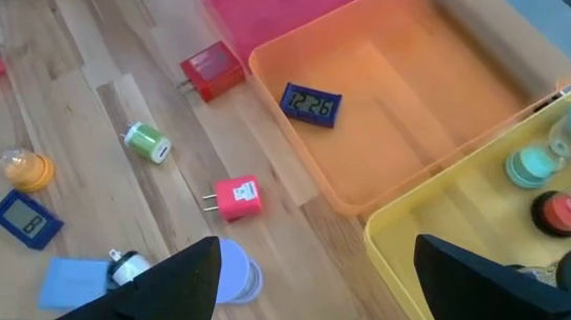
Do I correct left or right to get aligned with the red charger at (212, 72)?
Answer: left
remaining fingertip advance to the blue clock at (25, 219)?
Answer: roughly 20.9 cm
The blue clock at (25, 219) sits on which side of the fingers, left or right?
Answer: left
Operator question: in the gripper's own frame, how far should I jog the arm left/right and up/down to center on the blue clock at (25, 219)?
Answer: left by 27.8 cm and down by 9.1 cm
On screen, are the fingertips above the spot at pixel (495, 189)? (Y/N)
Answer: N
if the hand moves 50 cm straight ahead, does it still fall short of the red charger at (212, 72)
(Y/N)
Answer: N
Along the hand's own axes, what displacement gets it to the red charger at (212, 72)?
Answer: left by 9.8 cm, up by 4.5 cm and forward by 29.8 cm
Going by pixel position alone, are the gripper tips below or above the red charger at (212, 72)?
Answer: below
